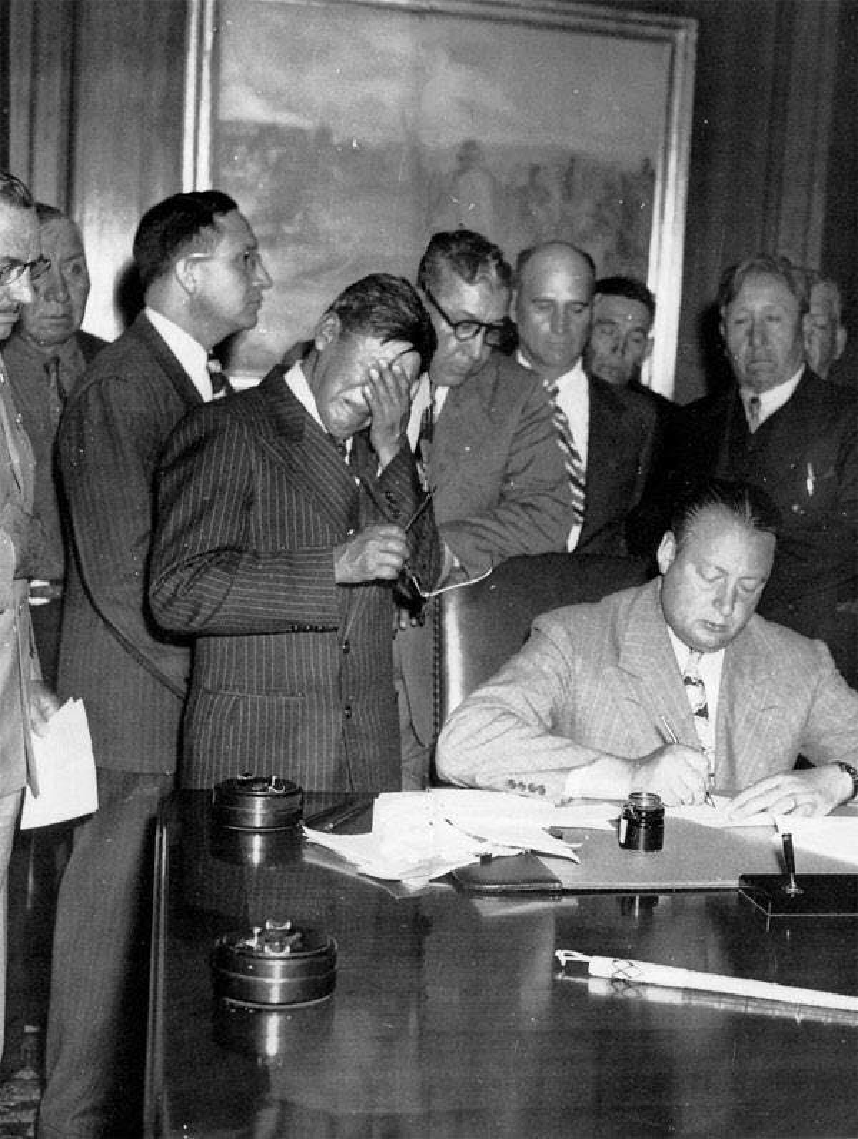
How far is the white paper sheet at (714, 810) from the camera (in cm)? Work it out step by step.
Endpoints: (669, 807), (774, 825)
Actual span: about 16.3 cm
Span in the image = sqrt((774 - 669)^2 + (825 - 807)^2) = 107 px
Focal length: about 1510 px
Depth = focal length * actual span / span in the image = 1510 * 16.3 / 107 = 230.0 cm
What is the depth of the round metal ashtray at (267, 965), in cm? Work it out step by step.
Endpoints: (211, 965), (337, 965)
Actual span: about 11.9 cm
Span in the image = 337 - 211 = 126 px
Depth = focal length * actual span / span in the image = 1510 * 11.9 / 126 = 142.6 cm
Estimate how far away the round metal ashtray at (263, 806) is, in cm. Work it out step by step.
Endpoints: (212, 802), (303, 805)
Actual span: about 12.7 cm
Span in the image = sqrt((303 - 212)^2 + (805 - 802)^2) = 91 px
Depth = focal length * actual span / span in the image = 1510 * 12.7 / 91 = 210.7 cm
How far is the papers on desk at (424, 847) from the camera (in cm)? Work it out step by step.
Endpoints: (305, 829), (578, 861)
Actual span: about 37.6 cm
Span in the image = sqrt((578 - 305)^2 + (861 - 829)^2) = 275 px
Depth = focal length * actual span / span in the image = 1510 * 37.6 / 275 = 206.5 cm
